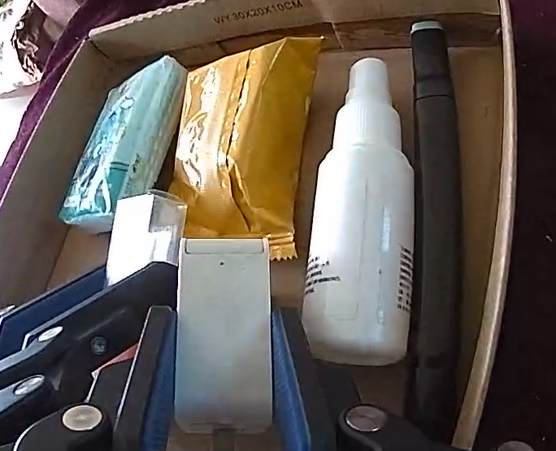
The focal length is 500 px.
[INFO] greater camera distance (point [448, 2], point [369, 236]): point [448, 2]
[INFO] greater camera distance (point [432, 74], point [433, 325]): point [432, 74]
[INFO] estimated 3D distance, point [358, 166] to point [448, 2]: 6.9 centimeters
